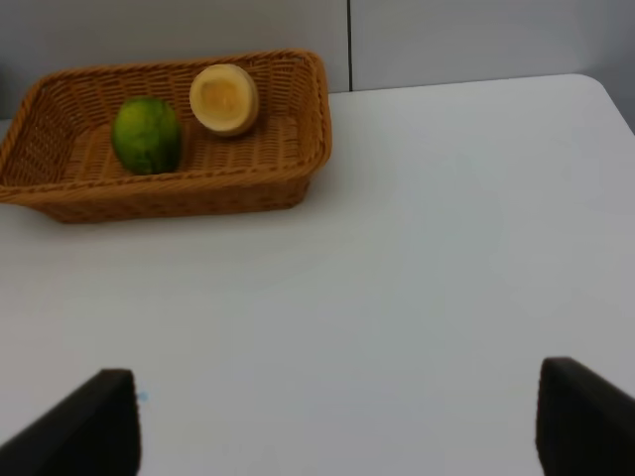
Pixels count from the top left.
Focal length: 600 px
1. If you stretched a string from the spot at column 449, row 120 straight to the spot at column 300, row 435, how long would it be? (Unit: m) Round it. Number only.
0.37
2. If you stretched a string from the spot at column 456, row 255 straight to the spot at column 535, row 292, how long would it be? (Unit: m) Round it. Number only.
0.07
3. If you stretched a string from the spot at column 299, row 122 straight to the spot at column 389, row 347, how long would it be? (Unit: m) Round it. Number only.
0.27
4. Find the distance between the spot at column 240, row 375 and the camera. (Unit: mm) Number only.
431
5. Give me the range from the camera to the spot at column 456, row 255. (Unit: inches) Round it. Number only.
19
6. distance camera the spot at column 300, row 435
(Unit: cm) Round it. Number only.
40
